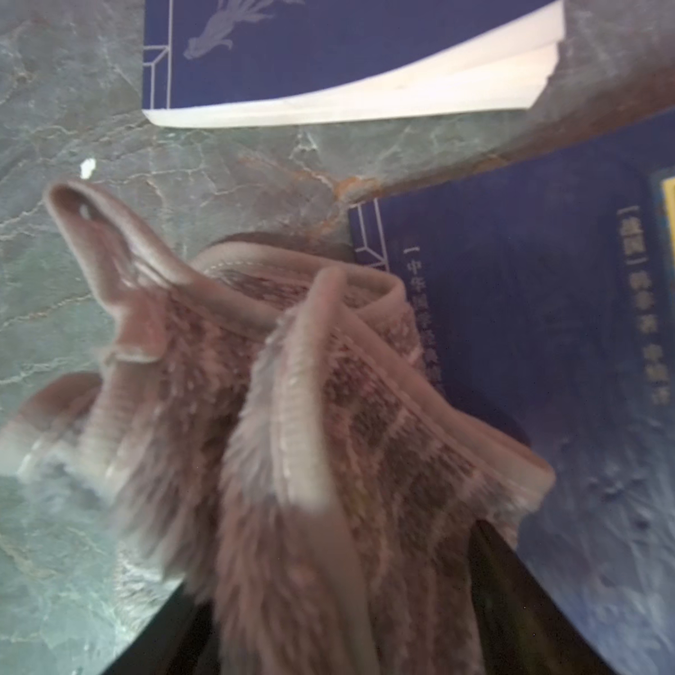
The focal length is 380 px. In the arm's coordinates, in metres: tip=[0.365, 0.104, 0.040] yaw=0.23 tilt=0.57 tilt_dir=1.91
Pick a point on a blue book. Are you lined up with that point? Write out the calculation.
Blue book: pixel (583, 380)
Spot straight below the gripper: (365, 506)
Error right in the image ≈ 0.063 m
Error up in the image ≈ 0.040 m
Image right, in the arm's axes = (cos(yaw), sin(yaw)) = (cos(0.23), sin(0.23)) = (0.974, 0.228)
Image up, in the arm's axes = (-sin(yaw), cos(yaw)) = (-0.228, 0.974)
Move = error right * image right + error up * image up = 0.063 * (0.974, 0.228) + 0.040 * (-0.228, 0.974) = (0.052, 0.053) m
Target = tip + move = (0.365, 0.104) + (0.052, 0.053) = (0.417, 0.157) m
Distance to move = sqrt(0.052^2 + 0.053^2) = 0.074 m
Lined up (within 0.02 m)? 0.074 >= 0.02, so no
